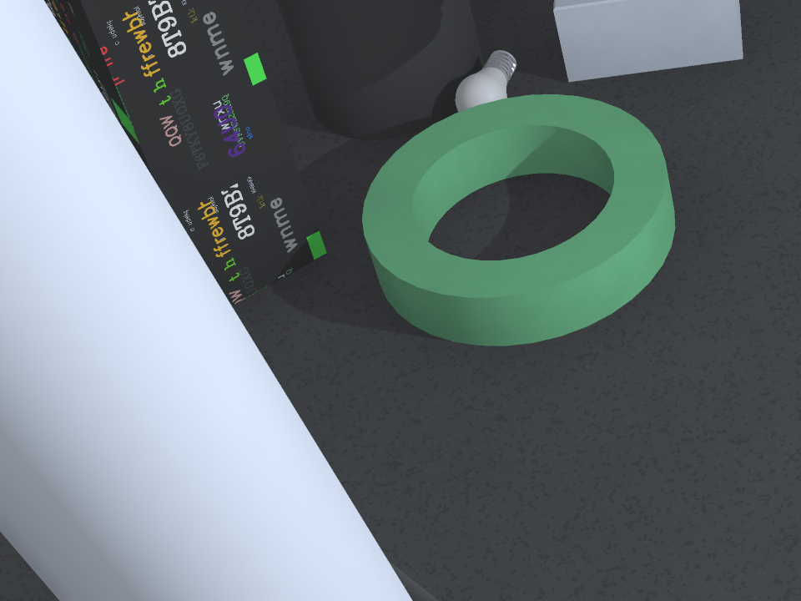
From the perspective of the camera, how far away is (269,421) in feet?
1.18

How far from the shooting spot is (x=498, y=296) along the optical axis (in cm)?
66.7

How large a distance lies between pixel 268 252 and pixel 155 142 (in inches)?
2.86

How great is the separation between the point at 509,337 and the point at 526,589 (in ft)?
0.36

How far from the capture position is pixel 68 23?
0.68 m

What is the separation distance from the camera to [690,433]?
2.076 ft

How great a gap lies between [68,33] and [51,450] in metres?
0.39

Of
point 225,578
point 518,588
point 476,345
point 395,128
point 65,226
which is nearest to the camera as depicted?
point 65,226

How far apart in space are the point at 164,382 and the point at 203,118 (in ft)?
1.19

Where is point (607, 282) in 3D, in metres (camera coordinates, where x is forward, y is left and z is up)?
(0.673, -0.072, 0.006)

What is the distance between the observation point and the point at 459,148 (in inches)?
28.96

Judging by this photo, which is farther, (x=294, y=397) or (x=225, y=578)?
(x=294, y=397)

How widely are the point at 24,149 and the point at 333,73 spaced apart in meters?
0.49

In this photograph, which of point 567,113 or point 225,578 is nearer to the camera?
point 225,578

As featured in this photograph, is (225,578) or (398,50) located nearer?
(225,578)

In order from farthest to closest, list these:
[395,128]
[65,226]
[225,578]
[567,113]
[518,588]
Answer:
1. [395,128]
2. [567,113]
3. [518,588]
4. [225,578]
5. [65,226]

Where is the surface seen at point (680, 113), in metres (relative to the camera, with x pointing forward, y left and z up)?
(0.757, -0.110, 0.074)

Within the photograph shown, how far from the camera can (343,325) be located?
712 mm

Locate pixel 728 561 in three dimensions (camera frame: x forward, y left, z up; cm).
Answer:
(59.1, -10.1, -8.0)

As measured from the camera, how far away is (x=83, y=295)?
31.0 centimetres

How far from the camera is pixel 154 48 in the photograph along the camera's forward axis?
2.159ft

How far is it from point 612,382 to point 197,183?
0.17 m

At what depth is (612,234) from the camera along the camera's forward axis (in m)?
0.68
